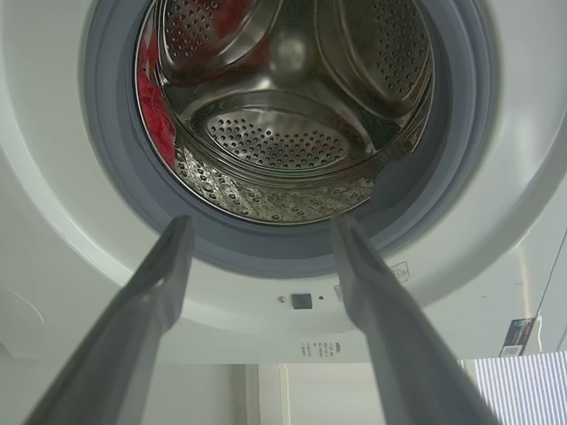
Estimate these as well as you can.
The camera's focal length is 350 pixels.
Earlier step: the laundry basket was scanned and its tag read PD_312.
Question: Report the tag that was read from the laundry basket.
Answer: PD_312

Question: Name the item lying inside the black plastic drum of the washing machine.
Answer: The drum is shiny metal, not black plastic; a red cloth is inside.

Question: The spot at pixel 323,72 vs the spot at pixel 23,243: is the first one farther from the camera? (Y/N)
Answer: Y.

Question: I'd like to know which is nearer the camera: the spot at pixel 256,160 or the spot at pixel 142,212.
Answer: The spot at pixel 142,212.

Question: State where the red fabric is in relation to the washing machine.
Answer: The red fabric is inside the washing machine's drum.

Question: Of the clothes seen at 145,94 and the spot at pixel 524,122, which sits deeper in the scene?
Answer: The clothes seen at 145,94.

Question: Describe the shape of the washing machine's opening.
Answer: The opening is round.

